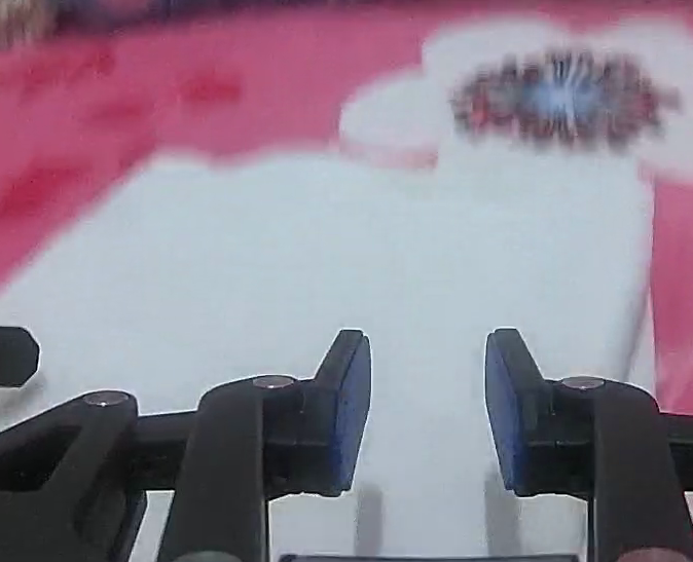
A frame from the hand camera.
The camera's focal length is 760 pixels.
Operator: Could you estimate how far the spot at pixel (x=248, y=411) is from the camera?
Robot: 0.091 meters
Operator: I need to know: is the spot at pixel (x=258, y=466) nearer the camera than the spot at pixel (x=687, y=195) is?
Robot: yes
Operator: What is the direct line distance between the spot at pixel (x=247, y=179) and the spot at pixel (x=687, y=195)?
Robot: 0.208 meters
Operator: I'm trying to figure out if the spot at pixel (x=657, y=388) or the spot at pixel (x=430, y=137) is closer to the camera. Which?
Robot: the spot at pixel (x=657, y=388)
Operator: In this image, is the spot at pixel (x=655, y=183) over 0.22 meters away from the camera?
Robot: yes
Operator: What's the depth of the spot at pixel (x=247, y=179) in this frame?
Robot: 0.345 meters
